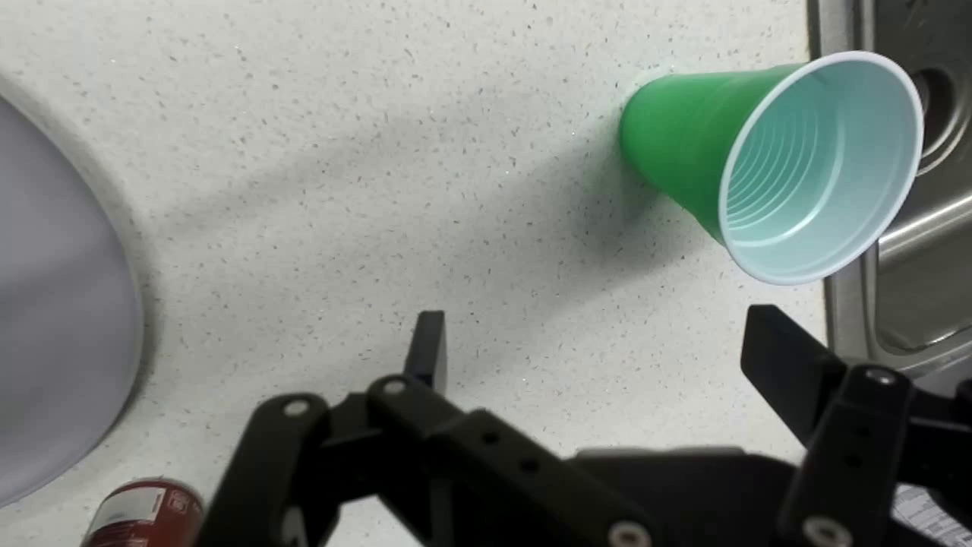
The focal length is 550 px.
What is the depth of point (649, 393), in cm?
40.2
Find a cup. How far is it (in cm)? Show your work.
Location: (683, 129)
Edges: (763, 69), (792, 284)
Apparent span = sqrt((792 - 763)^2 + (284 - 69)^2) = 217 px
True span ≈ 8.8 cm
Depth = focal length * true span / apparent span = 550 * 8.8 / 217 = 22.3 cm
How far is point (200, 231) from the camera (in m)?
0.279
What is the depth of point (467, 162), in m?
0.300
